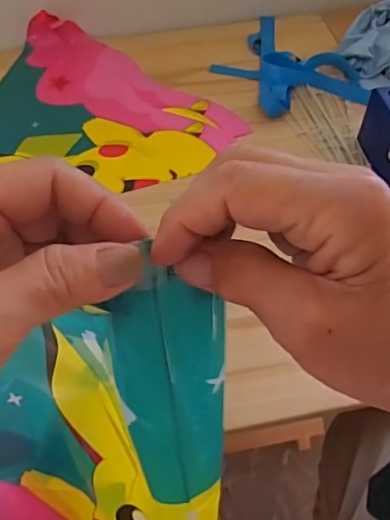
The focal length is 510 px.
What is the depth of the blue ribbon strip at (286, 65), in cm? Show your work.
Endpoints: (260, 17), (367, 101)
Physical span: about 23.9 cm
Apparent span = sqrt((367 - 260)^2 + (101 - 17)^2) = 136 px
Depth = focal length * physical span / apparent span = 510 * 23.9 / 136 = 89.6 cm
